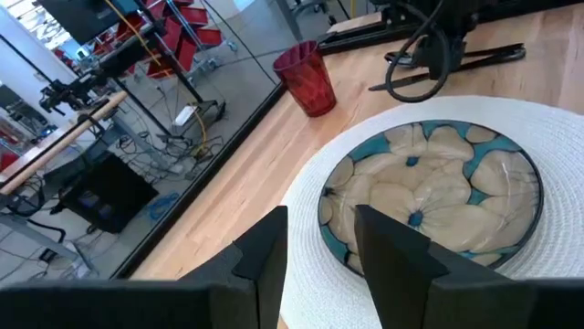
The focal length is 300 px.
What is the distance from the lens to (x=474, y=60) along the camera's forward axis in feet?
1.481

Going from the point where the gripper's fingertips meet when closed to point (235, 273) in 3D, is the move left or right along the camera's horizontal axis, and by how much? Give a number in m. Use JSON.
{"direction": "left", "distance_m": 0.022}

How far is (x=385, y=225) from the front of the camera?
0.282 ft

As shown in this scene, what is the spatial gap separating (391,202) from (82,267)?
268.6cm

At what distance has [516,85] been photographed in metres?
0.375

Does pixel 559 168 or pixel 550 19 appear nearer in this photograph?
pixel 559 168

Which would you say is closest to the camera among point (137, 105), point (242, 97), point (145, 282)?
point (145, 282)

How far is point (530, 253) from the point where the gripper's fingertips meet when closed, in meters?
0.231

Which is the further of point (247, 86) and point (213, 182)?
point (247, 86)

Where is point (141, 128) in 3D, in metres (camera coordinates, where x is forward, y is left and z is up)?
(3.086, 1.600, 0.417)

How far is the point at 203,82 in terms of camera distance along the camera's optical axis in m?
4.133

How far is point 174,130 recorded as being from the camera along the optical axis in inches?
127.35

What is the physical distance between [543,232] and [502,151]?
8.7 cm

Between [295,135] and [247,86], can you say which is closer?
[295,135]

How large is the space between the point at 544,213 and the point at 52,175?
2.714 m

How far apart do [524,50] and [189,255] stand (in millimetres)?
568

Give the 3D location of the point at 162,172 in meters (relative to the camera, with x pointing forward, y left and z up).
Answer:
(2.889, 1.288, -0.040)

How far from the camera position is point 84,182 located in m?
2.214

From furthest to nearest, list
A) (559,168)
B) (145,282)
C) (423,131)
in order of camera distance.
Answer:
(423,131) > (559,168) > (145,282)

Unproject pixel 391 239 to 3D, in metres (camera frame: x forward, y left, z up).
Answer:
(0.075, -0.025, -0.018)

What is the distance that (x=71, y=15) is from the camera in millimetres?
2152

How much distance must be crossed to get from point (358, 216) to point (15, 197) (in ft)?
8.594

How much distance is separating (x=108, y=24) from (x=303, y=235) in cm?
272.9

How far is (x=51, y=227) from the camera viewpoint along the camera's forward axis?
7.887 ft

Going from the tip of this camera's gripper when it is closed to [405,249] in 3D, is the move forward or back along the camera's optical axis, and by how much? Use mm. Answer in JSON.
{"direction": "back", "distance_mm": 40}

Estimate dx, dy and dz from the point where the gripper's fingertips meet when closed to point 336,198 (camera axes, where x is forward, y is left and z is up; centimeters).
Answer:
(25.3, -4.1, -1.8)

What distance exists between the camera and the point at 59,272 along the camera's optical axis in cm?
235.7
